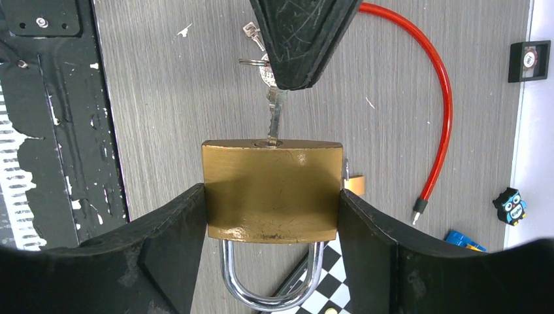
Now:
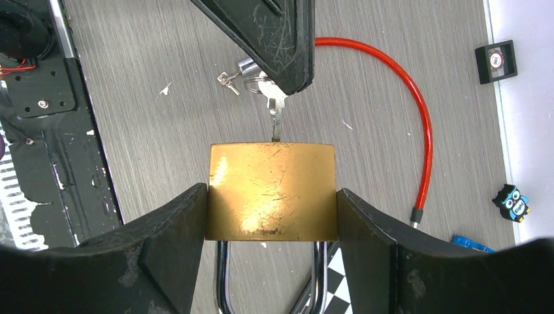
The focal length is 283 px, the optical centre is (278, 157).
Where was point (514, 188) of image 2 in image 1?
[516, 192]
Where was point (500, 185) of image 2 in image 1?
[503, 187]
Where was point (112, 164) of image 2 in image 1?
[115, 105]
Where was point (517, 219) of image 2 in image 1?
[512, 222]
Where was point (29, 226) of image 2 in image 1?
[15, 160]
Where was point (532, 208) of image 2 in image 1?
[528, 214]
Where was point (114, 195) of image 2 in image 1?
[113, 140]
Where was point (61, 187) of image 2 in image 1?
[56, 122]
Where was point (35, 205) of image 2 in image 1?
[24, 138]
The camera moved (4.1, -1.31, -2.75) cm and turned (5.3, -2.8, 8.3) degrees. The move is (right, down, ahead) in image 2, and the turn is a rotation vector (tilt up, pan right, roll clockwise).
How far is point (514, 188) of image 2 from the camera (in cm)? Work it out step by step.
Same point in image 1: (516, 192)
Lens distortion: small
Without the rotation = (516, 192) rotated by (-5.3, 2.8, -8.3) degrees = (548, 183)
Parallax in x = 548 - 514 = 34 px
Pixels from centre = 548 - 278 = 270 px
Depth = (focal length * move right - pixels from centre * move ahead) / parallax = (283 * 4.1 - 270 * (-2.75)) / 34 = (1160.3 - (-742.5)) / 34 = 1902.8 / 34 = 56.0 cm
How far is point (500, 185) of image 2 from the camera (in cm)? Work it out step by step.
Same point in image 1: (503, 187)
Lens distortion: small
Without the rotation = (503, 187) rotated by (-5.3, 2.8, -8.3) degrees = (533, 180)
Parallax in x = 533 - 500 = 33 px
Pixels from centre = 533 - 278 = 255 px
Depth = (focal length * move right - pixels from centre * move ahead) / parallax = (283 * 4.1 - 255 * (-2.75)) / 33 = (1160.3 - (-701.25)) / 33 = 1861.55 / 33 = 56.4 cm
